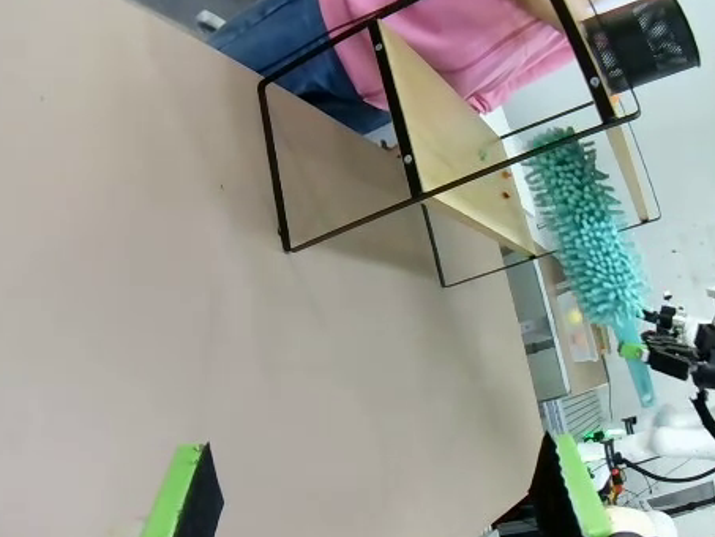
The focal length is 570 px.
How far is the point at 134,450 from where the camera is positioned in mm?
331

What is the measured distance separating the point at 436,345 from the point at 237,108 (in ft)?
1.436

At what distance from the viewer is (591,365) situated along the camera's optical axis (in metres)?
2.414

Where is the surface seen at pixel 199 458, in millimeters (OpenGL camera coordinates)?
(-37, -44, -124)

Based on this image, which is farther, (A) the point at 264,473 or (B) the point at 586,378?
(B) the point at 586,378

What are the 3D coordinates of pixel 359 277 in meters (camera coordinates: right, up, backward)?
(0.002, -0.010, -0.674)

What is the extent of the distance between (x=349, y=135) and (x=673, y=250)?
384.6 centimetres

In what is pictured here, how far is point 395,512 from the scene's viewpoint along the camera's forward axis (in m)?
0.568

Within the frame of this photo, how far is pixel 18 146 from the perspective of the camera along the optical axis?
32.7cm

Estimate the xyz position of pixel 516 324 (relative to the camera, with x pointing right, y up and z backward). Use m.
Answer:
(0.357, -0.122, -1.234)

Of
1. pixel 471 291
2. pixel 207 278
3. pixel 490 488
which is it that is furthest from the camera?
pixel 471 291

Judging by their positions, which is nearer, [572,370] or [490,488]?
[490,488]

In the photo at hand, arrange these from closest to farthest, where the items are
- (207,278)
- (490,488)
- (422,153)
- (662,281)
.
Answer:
(207,278), (422,153), (490,488), (662,281)

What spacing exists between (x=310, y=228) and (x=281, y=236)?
0.057m

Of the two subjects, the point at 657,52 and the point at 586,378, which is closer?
the point at 657,52

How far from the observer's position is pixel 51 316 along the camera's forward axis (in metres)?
0.313

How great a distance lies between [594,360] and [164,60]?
241.1cm

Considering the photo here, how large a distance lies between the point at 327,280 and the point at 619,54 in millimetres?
375

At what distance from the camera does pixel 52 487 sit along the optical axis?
0.893ft

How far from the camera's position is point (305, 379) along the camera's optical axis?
516 millimetres

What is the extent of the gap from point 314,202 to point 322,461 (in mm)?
289

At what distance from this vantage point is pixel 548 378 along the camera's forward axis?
234.2cm

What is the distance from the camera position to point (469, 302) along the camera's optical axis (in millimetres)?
1005
